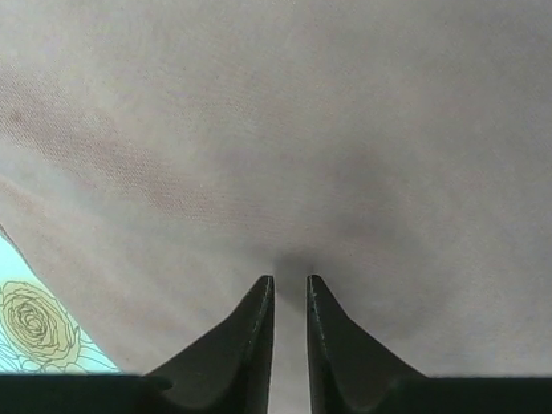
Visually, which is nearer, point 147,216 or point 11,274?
point 147,216

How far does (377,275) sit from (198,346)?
0.07 meters

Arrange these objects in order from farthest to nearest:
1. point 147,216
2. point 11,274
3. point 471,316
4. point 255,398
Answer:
1. point 11,274
2. point 147,216
3. point 471,316
4. point 255,398

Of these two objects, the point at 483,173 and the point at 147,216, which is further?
the point at 147,216

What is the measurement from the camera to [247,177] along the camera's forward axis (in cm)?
14.6

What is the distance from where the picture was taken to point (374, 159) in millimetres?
134

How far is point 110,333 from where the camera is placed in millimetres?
192

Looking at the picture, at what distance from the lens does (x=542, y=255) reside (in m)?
0.13

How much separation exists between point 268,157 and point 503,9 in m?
0.07

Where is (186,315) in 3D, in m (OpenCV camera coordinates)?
(-0.030, 0.036, 0.176)

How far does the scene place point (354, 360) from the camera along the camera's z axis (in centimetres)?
8.5

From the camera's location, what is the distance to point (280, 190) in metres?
0.14

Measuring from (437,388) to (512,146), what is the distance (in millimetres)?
102

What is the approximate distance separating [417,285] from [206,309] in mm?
69

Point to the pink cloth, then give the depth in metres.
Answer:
(400, 94), 0.126 metres

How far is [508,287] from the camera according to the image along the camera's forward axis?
133 millimetres

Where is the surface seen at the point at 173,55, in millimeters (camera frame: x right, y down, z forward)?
(-28, -41, 144)

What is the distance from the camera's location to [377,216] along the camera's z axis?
5.45 inches
